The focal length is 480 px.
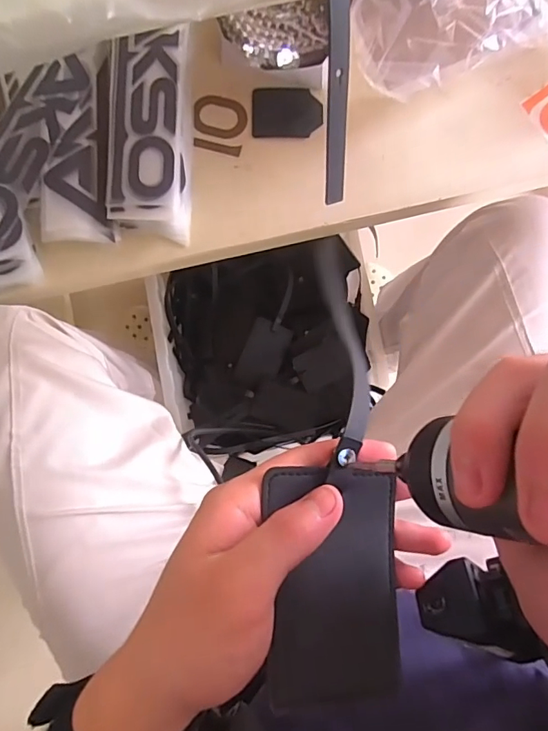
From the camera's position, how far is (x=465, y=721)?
265 mm

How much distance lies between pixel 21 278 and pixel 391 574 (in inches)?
19.76

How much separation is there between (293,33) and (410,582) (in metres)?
0.592

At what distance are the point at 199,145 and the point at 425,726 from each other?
0.578 m

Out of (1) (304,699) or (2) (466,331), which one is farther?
(2) (466,331)

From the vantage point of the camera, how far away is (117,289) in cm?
91.8

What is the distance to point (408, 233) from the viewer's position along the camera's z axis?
0.913 meters

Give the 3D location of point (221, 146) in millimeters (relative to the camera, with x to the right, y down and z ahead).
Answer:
(-62, -261, 566)

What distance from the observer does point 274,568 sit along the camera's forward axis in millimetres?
193

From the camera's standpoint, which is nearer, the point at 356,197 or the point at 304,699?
the point at 304,699

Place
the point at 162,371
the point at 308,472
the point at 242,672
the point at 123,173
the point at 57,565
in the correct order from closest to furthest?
the point at 242,672 → the point at 308,472 → the point at 57,565 → the point at 123,173 → the point at 162,371

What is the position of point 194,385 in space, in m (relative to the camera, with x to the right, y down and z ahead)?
(-0.124, 0.032, 0.741)

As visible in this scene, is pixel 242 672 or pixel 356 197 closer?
pixel 242 672

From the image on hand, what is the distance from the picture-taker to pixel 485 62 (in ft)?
1.837

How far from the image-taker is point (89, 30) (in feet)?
0.621

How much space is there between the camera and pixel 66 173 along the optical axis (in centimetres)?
53.3

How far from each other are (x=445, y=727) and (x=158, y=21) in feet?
1.237

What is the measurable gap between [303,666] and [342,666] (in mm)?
16

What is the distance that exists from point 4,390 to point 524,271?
458mm

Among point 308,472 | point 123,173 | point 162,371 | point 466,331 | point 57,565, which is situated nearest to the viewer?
point 308,472

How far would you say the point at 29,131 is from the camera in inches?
21.09

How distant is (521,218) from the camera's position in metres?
0.440

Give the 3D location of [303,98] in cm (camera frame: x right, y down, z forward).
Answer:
(3.6, -31.6, 56.5)
